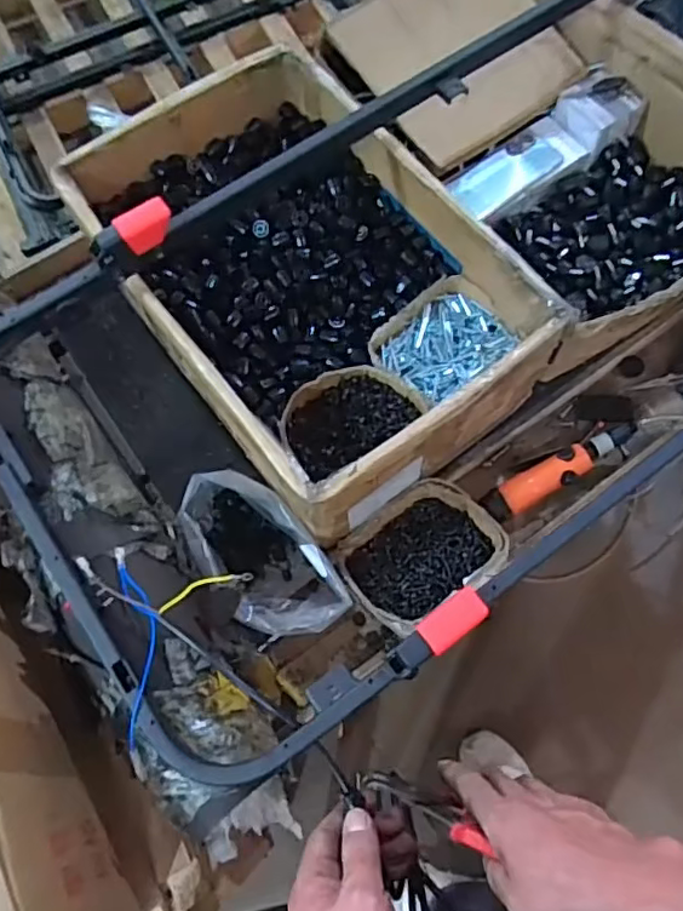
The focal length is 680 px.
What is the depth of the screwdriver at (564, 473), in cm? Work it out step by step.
Edges: (489, 514), (634, 423)
Physical size across the line of sight ≈ 21.1 cm
Size in the image = √((634 - 489)² + (514 - 423)²) = 171 px
Distance = focal length · physical size / size in the image = 680 · 21.1 / 171 = 83.9 cm
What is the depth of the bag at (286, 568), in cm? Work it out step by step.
Edges: (193, 475), (321, 632)
Physical size across the line of sight ≈ 22.4 cm
Size in the image = √((321 - 193)² + (632 - 475)²) = 203 px
Distance = focal length · physical size / size in the image = 680 · 22.4 / 203 = 75.0 cm
